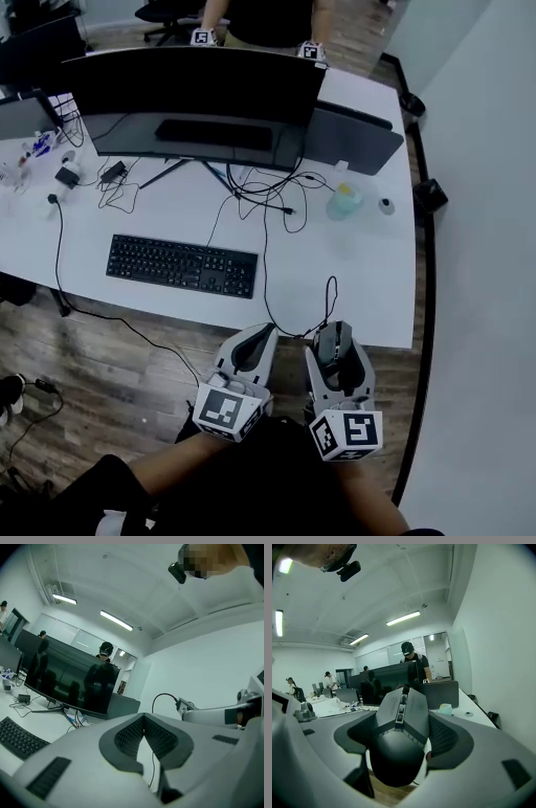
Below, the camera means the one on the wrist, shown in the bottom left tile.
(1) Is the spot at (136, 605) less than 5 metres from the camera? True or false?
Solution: True.
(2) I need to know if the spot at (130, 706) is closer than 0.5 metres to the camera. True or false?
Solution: False.
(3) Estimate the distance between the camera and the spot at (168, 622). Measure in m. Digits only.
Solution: 2.2
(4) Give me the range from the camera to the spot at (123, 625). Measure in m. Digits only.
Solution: 2.3
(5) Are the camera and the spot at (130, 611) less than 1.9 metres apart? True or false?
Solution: False.
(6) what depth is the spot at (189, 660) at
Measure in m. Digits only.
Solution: 1.3
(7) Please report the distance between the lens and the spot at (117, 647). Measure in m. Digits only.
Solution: 3.0
